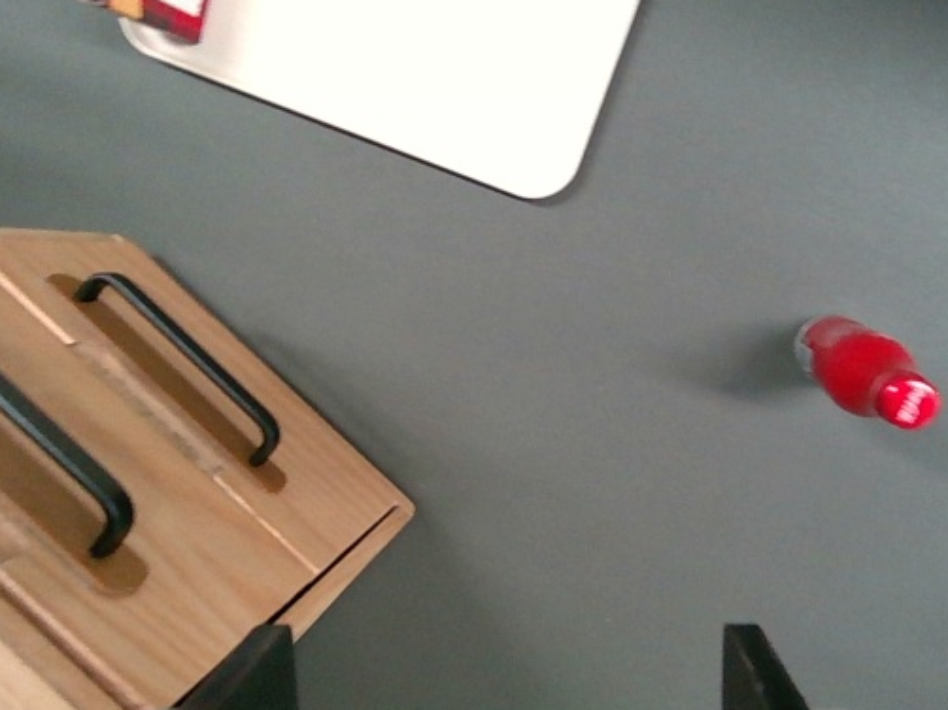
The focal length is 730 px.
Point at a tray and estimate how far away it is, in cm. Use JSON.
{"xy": [444, 55], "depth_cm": 54.4}
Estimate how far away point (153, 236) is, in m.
0.608
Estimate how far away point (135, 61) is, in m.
0.580
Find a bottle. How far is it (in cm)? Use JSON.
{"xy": [865, 369], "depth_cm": 40.9}
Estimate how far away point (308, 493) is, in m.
0.510
